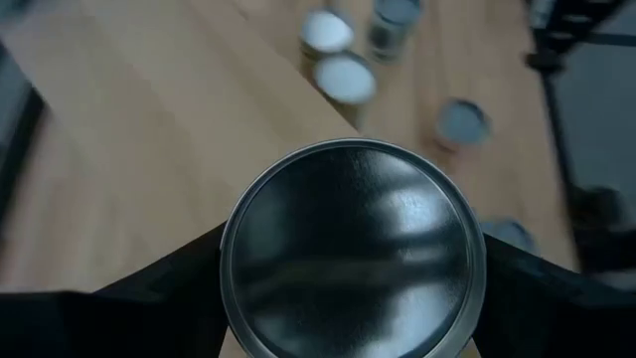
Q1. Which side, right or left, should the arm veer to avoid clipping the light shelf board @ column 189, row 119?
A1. right

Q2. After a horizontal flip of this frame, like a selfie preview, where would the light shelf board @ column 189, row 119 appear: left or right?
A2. right

